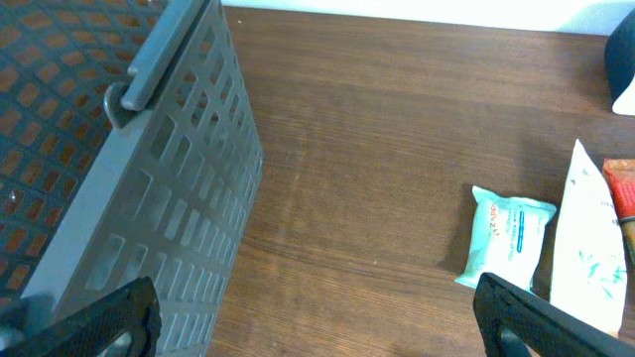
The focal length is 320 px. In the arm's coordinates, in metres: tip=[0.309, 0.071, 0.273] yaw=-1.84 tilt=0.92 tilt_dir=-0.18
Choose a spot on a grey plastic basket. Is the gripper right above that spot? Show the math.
Grey plastic basket: pixel (153, 223)
Where the gripper would land: (347, 324)
Error right in the picture ≈ -0.098 m
Error up in the picture ≈ 0.044 m
Picture right, in the arm's axes = (cos(yaw), sin(yaw)) = (cos(-1.84), sin(-1.84)) = (-0.266, -0.964)
Picture up, in the arm's axes = (-sin(yaw), cos(yaw)) = (0.964, -0.266)
Move = error right × picture right + error up × picture up = -0.098 × (-0.266, -0.964) + 0.044 × (0.964, -0.266) = (0.068, 0.083) m
Goal = tip + move = (0.309, 0.071) + (0.068, 0.083) = (0.377, 0.154) m
Length of the move = √(0.068² + 0.083²) = 0.107 m
Lined up (within 0.02 m)? 0.107 ≥ 0.02, so no
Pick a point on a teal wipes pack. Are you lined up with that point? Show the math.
Teal wipes pack: pixel (512, 218)
Where the gripper would land: (347, 324)
Error right in the picture ≈ 0.179 m
Error up in the picture ≈ 0.101 m
Picture right, in the arm's axes = (cos(yaw), sin(yaw)) = (cos(-1.84), sin(-1.84)) = (-0.266, -0.964)
Picture up, in the arm's axes = (-sin(yaw), cos(yaw)) = (0.964, -0.266)
Move = error right × picture right + error up × picture up = 0.179 × (-0.266, -0.964) + 0.101 × (0.964, -0.266) = (0.050, -0.199) m
Goal = tip + move = (0.309, 0.071) + (0.050, -0.199) = (0.359, -0.128) m
Length of the move = √(0.050² + (-0.199)²) = 0.205 m
Lined up (within 0.02 m)? 0.205 ≥ 0.02, so no
